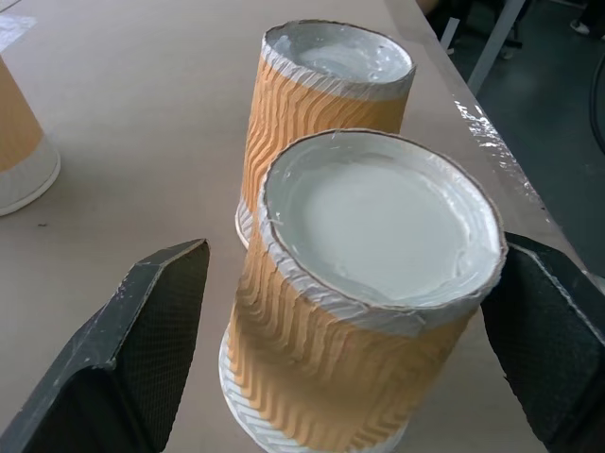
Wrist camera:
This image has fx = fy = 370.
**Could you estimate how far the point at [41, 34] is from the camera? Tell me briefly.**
Depth: 27.9 centimeters.

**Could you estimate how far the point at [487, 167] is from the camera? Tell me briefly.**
Depth: 23.1 centimeters.

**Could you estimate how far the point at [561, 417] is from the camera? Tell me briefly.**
Depth: 6.3 centimeters.

